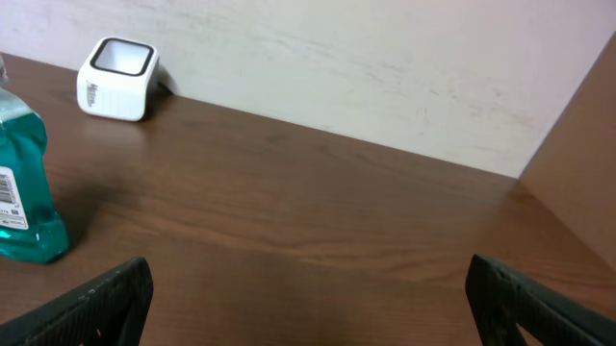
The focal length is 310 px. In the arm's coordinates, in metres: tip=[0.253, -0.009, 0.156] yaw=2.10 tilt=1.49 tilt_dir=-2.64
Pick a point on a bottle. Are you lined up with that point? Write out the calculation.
Bottle: at (19, 183)
Going straight down, the gripper lands: below the picture
Error right in the picture ≈ -0.174 m
Error up in the picture ≈ 0.105 m
Picture right, in the arm's axes = (cos(yaw), sin(yaw)) = (cos(2.10), sin(2.10)) = (-0.505, 0.863)
Picture up, in the arm's axes = (-sin(yaw), cos(yaw)) = (-0.863, -0.505)
Move = error right × picture right + error up × picture up = -0.174 × (-0.505, 0.863) + 0.105 × (-0.863, -0.505) = (-0.003, -0.203) m
Target = tip + move = (0.253, -0.009) + (-0.003, -0.203) = (0.250, -0.212) m
Distance to move = √((-0.003)² + (-0.203)²) = 0.203 m
Lined up (within 0.02 m)? 0.203 ≥ 0.02, so no
